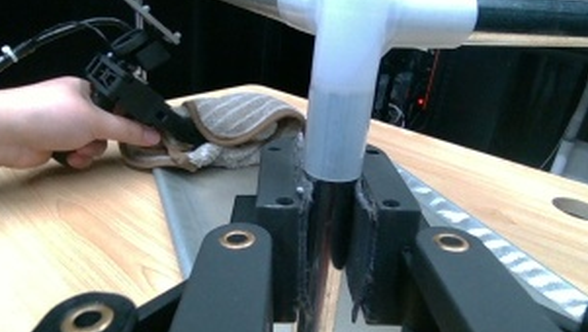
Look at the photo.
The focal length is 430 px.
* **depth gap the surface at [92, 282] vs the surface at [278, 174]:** 19.4 centimetres
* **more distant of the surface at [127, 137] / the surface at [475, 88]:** the surface at [475, 88]
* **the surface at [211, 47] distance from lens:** 154.9 centimetres
